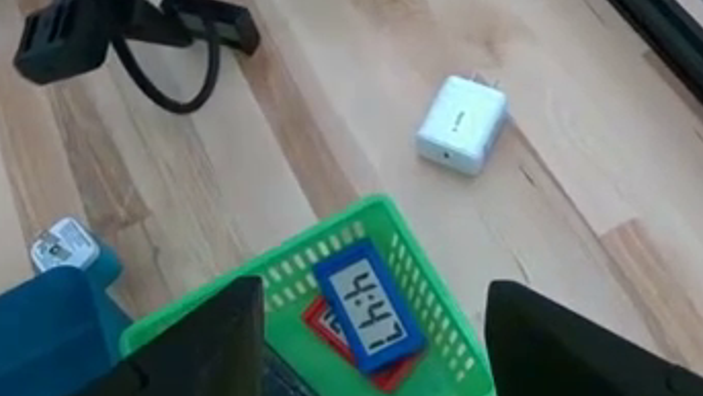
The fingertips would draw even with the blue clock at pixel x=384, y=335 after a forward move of 19 centimeters.
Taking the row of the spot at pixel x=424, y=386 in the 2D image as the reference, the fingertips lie above it.
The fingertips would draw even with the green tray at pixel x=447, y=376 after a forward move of 19 centimeters.
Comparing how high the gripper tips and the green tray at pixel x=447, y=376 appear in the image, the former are higher.
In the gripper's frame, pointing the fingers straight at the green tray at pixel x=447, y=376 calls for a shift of 6 centimeters to the right and 15 centimeters down.
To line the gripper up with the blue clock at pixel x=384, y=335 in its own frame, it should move 2 centimeters to the right and 13 centimeters down.
